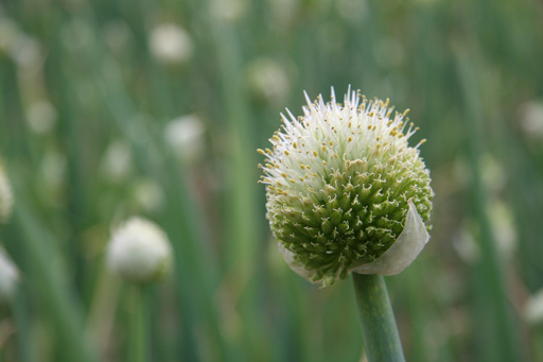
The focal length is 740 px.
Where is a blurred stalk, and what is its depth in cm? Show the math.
Position in the image: (482, 218)
Opposite edges: (458, 44), (505, 360)
Apparent span = √((505 − 458)² + (360 − 44)²) = 319 px
Actual span ≈ 20.8 cm
Distance from the camera = focal length × actual span ÷ apparent span = 740 × 20.8 ÷ 319 = 48.3 cm
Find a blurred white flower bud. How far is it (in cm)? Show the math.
Position in the image: (139, 252)
Opposite edges: (114, 231), (167, 273)
Apparent span = √((167 − 114)² + (273 − 231)²) = 68 px
Actual span ≈ 3.8 cm
Distance from the camera = focal length × actual span ÷ apparent span = 740 × 3.8 ÷ 68 = 41.4 cm
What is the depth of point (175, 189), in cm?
52.4
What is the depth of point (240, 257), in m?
0.60
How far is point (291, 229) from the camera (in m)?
0.28
